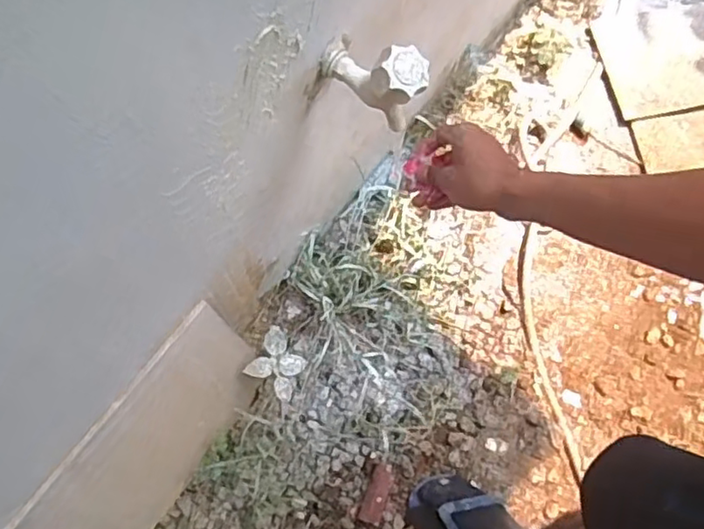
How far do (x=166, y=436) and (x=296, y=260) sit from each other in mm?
380

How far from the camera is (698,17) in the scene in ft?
5.00

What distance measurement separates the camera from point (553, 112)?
142.4 centimetres

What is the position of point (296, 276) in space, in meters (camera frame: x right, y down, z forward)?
(-0.103, 0.023, 1.168)

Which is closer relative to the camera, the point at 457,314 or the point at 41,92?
the point at 41,92

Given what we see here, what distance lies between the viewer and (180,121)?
47.4cm

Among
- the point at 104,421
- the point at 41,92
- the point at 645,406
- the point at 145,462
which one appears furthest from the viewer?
the point at 645,406

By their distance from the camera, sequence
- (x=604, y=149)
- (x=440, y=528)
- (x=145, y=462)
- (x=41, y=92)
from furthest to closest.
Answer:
(x=604, y=149) → (x=440, y=528) → (x=145, y=462) → (x=41, y=92)

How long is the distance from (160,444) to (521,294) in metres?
0.76

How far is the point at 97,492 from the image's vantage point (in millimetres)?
876

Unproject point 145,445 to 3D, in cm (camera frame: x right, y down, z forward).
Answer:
(-30.5, 26.7, 93.1)

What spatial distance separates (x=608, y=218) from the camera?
1.632 feet

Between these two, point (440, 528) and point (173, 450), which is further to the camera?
point (440, 528)

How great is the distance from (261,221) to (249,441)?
0.47m

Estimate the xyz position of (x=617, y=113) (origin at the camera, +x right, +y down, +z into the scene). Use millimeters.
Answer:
(604, -344, 1439)

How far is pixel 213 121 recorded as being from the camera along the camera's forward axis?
50.4cm

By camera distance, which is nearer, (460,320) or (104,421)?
(104,421)

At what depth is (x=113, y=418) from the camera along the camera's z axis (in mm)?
799

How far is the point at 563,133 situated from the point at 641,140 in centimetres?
18.0

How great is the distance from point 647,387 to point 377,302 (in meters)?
0.57

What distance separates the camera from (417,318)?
1.23 m

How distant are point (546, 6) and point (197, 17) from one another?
1.31 meters

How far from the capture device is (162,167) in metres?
0.50
